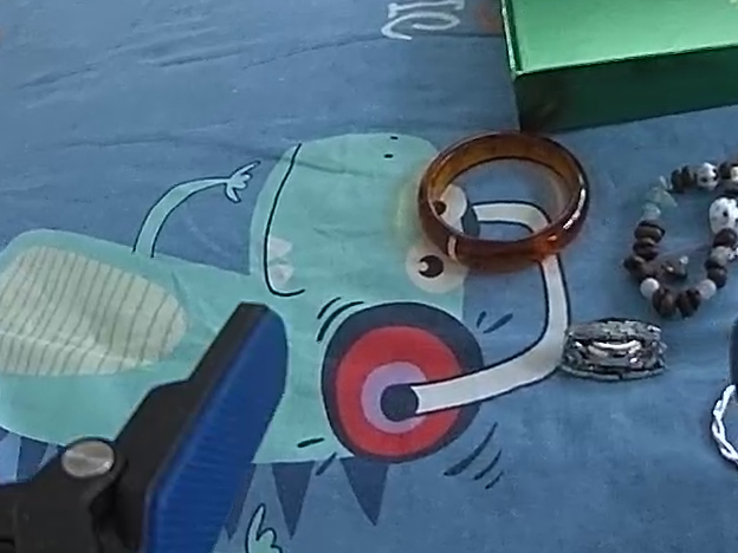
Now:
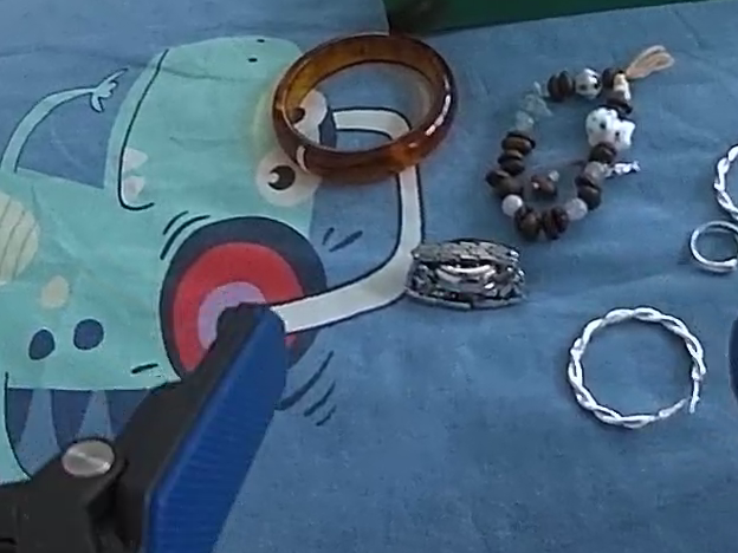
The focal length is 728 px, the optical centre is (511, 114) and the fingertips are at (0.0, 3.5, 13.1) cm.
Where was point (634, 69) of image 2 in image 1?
out of view
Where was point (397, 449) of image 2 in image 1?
[563, 505]
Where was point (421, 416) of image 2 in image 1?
[583, 475]
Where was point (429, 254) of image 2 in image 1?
[582, 333]
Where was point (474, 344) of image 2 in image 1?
[627, 410]
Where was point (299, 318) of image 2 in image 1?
[461, 393]
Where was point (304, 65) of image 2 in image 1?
[443, 163]
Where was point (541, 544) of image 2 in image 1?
out of view
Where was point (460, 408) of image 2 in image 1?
[618, 466]
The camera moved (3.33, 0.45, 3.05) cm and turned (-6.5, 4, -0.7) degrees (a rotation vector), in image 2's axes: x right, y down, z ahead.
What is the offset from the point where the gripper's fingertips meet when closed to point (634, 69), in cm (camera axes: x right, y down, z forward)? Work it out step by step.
Same point in image 1: out of view, so can't triangulate
Estimated depth ≈ 29.0 cm
Right of the camera = (x - centre x) · depth / focal length = (634 - 511) · 29.0 / 728 = 4.9 cm
Down from the camera = (y - centre y) · depth / focal length = (69 - 114) · 29.0 / 728 = -1.8 cm
Offset = (right, down, depth) - fingertips = (4.9, -1.8, 29.0) - (0.0, 3.5, 13.1) = (4.9, -5.3, 15.9) cm
Between the fingers? no
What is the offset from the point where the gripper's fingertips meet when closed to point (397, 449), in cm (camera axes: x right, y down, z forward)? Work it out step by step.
Same point in image 1: (563, 505)
Lens distortion: too large to triangulate
Estimated depth ≈ 19.5 cm
Right of the camera ≈ -3.3 cm
Down from the camera ≈ 9.8 cm
Offset = (right, down, depth) - fingertips = (-3.3, 9.8, 19.5) - (0.0, 3.5, 13.1) = (-3.3, 6.3, 6.4) cm
Between the fingers? no
